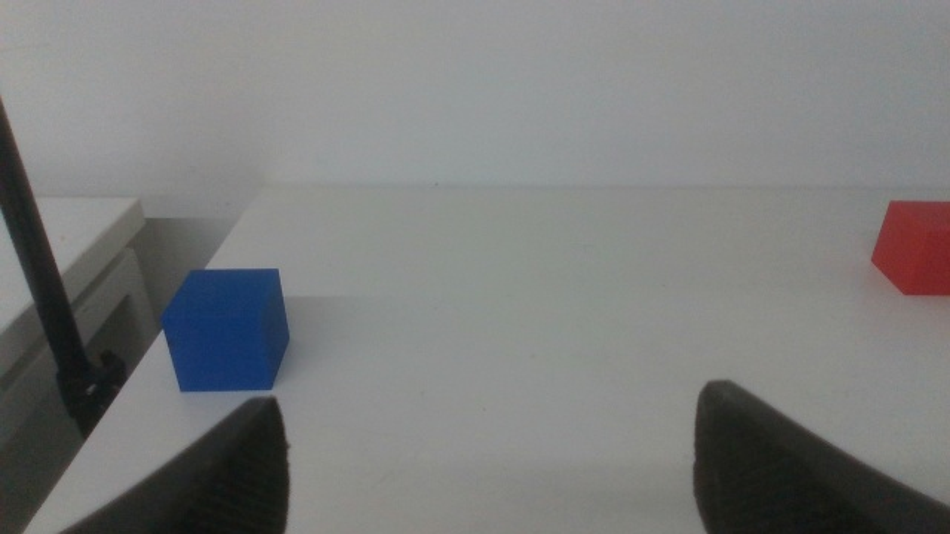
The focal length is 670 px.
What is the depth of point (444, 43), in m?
0.577
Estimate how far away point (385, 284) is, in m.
0.494
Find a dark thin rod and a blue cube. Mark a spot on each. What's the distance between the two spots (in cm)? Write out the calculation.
Dark thin rod: at (21, 214), depth ≈ 41.9 cm
Blue cube: at (226, 316), depth ≈ 36.0 cm
Offset across the image ≈ 16.1 cm
Depth offset = 41.9 - 36.0 = 5.9 cm
Distance = √(offset across the image² + depth offset²) = √(16.1² + 5.9²) = 17.1 cm
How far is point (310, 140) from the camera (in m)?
0.625
